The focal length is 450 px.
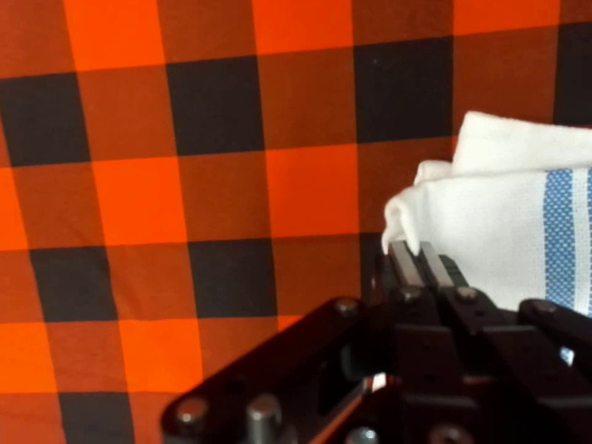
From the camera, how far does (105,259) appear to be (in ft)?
0.752

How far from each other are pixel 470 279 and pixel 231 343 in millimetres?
120

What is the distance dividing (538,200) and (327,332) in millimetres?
115

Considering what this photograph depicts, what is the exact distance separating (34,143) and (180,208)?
74 millimetres

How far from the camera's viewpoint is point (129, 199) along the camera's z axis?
21.9 centimetres

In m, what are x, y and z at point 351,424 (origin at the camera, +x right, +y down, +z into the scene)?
(0.011, 0.039, 0.087)

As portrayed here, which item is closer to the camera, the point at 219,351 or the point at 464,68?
the point at 464,68

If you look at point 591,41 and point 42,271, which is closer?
point 591,41

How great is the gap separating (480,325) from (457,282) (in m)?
0.032

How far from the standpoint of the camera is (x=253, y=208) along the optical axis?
0.691 feet

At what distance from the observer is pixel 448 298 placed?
12.7cm

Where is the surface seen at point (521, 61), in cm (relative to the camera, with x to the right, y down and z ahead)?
(9.1, -6.5, 17.7)

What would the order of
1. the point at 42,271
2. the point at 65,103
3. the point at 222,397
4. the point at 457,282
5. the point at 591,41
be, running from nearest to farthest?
the point at 222,397 → the point at 457,282 → the point at 591,41 → the point at 65,103 → the point at 42,271

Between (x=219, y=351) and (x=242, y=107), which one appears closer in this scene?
(x=242, y=107)

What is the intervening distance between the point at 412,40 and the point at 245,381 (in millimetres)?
151

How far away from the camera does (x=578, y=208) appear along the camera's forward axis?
6.74 inches

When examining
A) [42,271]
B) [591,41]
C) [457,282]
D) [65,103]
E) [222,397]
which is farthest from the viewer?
[42,271]

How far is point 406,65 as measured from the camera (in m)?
0.185

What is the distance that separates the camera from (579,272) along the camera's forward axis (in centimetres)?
17.3

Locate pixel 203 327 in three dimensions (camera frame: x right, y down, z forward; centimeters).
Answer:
(-4.6, 5.3, 22.9)

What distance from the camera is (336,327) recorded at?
0.111 m

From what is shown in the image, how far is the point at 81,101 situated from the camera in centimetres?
21.2

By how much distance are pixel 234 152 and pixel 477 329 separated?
134 millimetres
